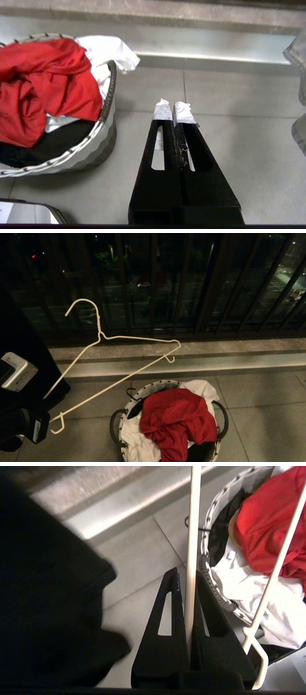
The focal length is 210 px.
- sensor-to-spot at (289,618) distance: 369 millimeters
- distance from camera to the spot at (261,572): 390 millimeters
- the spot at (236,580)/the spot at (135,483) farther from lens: the spot at (135,483)
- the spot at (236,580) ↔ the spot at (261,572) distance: 50 millimeters
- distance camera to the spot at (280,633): 371 millimeters
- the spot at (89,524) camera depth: 722 millimeters
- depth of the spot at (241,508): 401 millimeters
